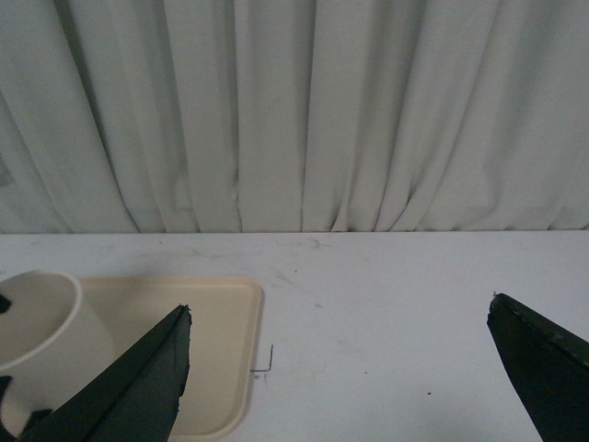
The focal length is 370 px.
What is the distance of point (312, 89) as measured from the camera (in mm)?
468

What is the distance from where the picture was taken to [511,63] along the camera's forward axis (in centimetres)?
45.8

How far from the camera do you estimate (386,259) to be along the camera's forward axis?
1.853 ft

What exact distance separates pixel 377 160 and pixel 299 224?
164mm

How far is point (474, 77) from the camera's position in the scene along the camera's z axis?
455 mm

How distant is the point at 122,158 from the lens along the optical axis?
21.06 inches

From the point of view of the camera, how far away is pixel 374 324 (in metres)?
0.449

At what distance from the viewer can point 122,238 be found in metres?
0.616

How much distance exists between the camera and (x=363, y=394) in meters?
0.367

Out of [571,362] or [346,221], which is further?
[346,221]

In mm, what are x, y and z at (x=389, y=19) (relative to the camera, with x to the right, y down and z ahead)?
(114, -248, 438)

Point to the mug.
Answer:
(38, 321)

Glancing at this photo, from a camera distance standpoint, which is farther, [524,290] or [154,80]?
[524,290]

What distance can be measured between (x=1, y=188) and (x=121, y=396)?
660 mm

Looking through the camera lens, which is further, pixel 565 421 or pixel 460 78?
pixel 460 78

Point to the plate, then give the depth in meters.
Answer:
(222, 331), 0.438 meters

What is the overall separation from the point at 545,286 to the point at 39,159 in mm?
744

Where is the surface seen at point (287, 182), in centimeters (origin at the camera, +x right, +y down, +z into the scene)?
(-1.1, -6.5, 55.8)

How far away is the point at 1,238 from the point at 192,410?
0.510 m
